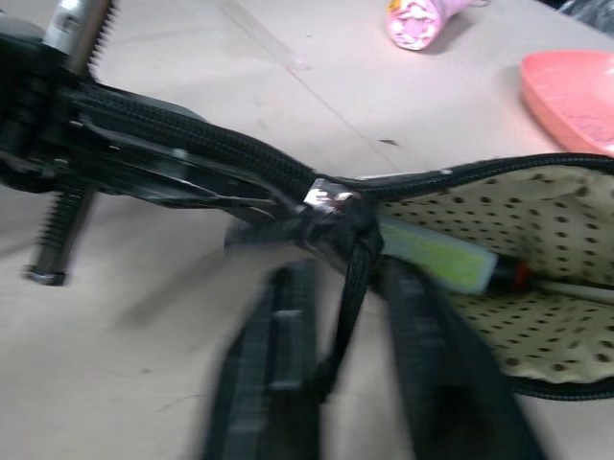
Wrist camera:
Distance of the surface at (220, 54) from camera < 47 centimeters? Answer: Yes
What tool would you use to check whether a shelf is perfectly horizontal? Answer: A spirit level.
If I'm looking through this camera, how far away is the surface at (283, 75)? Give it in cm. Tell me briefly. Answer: Roughly 33.5 centimeters from the viewpoint.
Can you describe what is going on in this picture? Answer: A dark gripper is reaching in at the zipper of an open black-edged pouch lying on a pale surface. Inside the pouch, against a dotted beige lining, is a tool with a see-through handle and a thin metal shaft. A shallow dish and a small rounded object sit in the background.
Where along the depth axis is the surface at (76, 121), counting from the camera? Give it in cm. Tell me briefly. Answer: It's roughly 11.2 centimeters from the lens.
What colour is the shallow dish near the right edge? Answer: The dish is a pinkish coral colour.
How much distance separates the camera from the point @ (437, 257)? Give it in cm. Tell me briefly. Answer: 15.1 centimeters or so.
